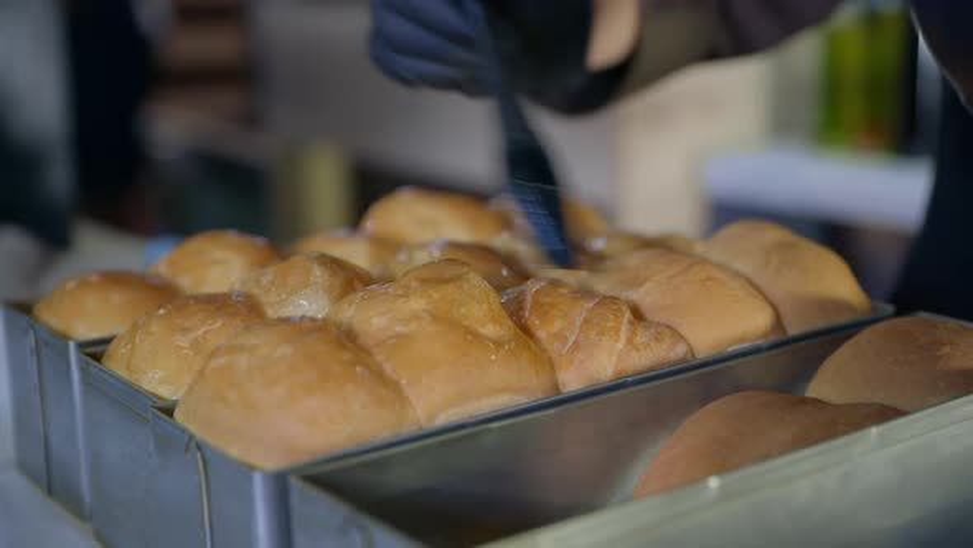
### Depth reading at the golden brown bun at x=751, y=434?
~60.1 cm

